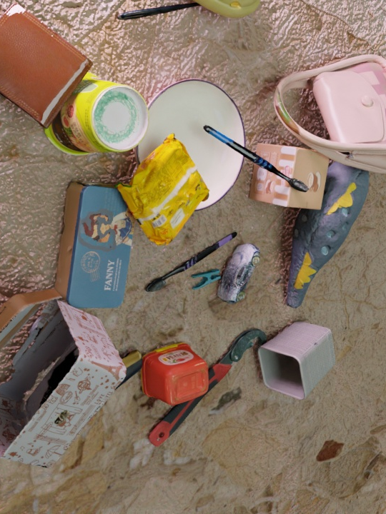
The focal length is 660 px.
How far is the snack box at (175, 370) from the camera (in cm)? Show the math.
Edges: (140, 374), (208, 374)
True size ≈ 10.7 cm
Size in pixels = 208 - 140 = 68 px
Distance from the camera = focal length · true size / size in pixels = 660 · 10.7 / 68 = 103.9 cm
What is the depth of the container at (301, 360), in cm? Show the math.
Edges: (258, 359), (335, 359)
True size ≈ 13.6 cm
Size in pixels = 335 - 258 = 77 px
Distance from the camera = focal length · true size / size in pixels = 660 · 13.6 / 77 = 116.6 cm
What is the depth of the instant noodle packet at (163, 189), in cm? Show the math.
Edges: (136, 220), (194, 163)
True size ≈ 11.2 cm
Size in pixels = √((194 - 136)² + (220 - 163)²) = 81 px
Distance from the camera = focal length · true size / size in pixels = 660 · 11.2 / 81 = 91.3 cm
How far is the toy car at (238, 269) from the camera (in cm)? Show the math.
Edges: (249, 243), (225, 301)
True size ≈ 10.3 cm
Size in pixels = √((249 - 225)² + (301 - 243)²) = 63 px
Distance from the camera = focal length · true size / size in pixels = 660 · 10.3 / 63 = 107.9 cm
